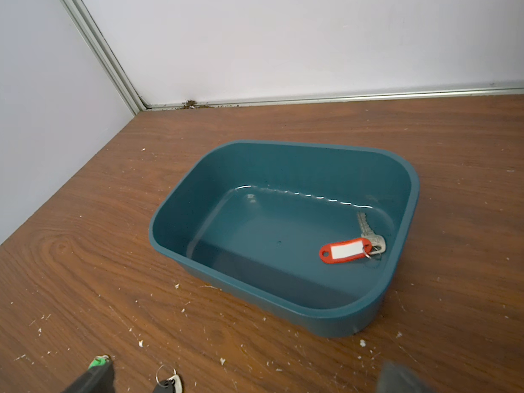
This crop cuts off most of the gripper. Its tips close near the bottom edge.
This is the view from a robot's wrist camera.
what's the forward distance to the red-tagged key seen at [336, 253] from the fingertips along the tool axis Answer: 17.6 cm.
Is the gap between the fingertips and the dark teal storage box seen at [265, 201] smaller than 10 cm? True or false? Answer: False.
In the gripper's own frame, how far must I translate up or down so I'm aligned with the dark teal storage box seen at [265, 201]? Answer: Down by 5.8 cm.
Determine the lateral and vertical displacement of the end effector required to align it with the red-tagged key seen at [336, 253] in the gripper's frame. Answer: Right by 10.0 cm and down by 6.5 cm.
